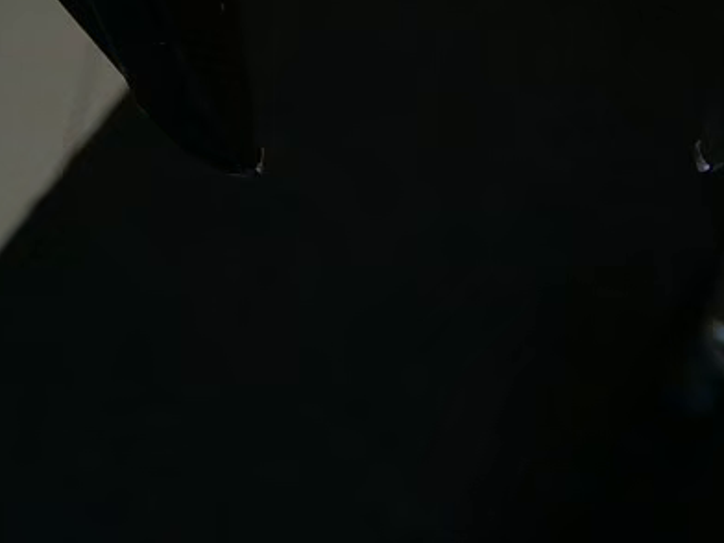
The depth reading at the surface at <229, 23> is 3.6 inches.
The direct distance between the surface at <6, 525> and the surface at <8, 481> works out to 1.5 inches.
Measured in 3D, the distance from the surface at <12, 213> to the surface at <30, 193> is 1.1 inches.
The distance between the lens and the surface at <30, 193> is 29.7 inches.
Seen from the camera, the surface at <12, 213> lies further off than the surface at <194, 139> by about 25.8 inches.
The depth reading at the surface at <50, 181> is 29.7 inches.
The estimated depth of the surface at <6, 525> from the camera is 26.2 inches.
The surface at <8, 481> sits 26.6 inches from the camera.
